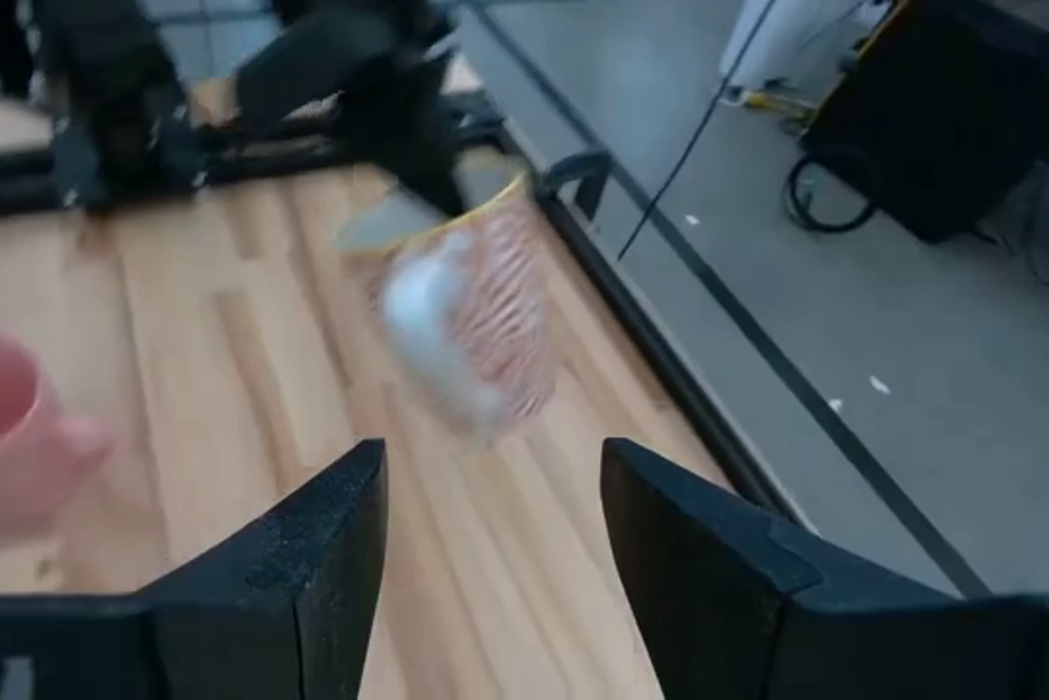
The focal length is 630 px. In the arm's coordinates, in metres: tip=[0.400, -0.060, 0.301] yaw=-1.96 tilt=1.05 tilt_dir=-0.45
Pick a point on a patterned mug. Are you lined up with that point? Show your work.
Patterned mug: pixel (449, 275)
Spot straight below the gripper: below the picture
Error right in the picture ≈ -0.002 m
Error up in the picture ≈ 0.115 m
Picture right, in the arm's axes = (cos(yaw), sin(yaw)) = (cos(-1.96), sin(-1.96)) = (-0.379, -0.925)
Picture up, in the arm's axes = (-sin(yaw), cos(yaw)) = (0.925, -0.379)
Move = error right × picture right + error up × picture up = -0.002 × (-0.379, -0.925) + 0.115 × (0.925, -0.379) = (0.107, -0.042) m
Target = tip + move = (0.400, -0.060) + (0.107, -0.042) = (0.507, -0.102) m
Distance to move = √(0.107² + (-0.042)²) = 0.115 m
Lined up (within 0.02 m)? 0.115 ≥ 0.02, so no
